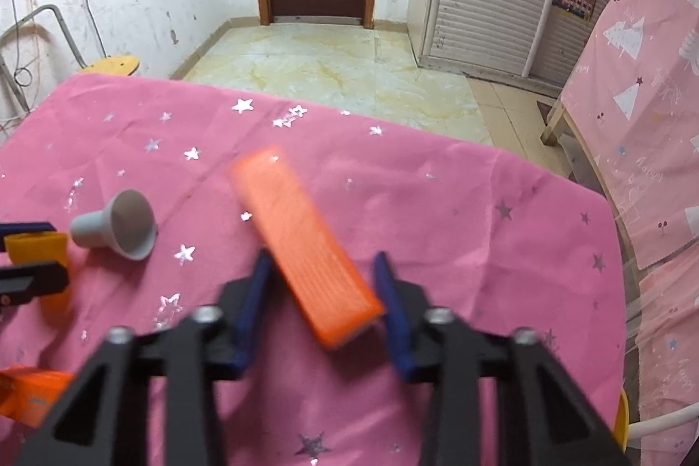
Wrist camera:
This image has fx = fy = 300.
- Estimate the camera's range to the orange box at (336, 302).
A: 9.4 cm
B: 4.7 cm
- A: 9.4 cm
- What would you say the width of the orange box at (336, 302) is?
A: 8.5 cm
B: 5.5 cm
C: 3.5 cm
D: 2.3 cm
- D: 2.3 cm
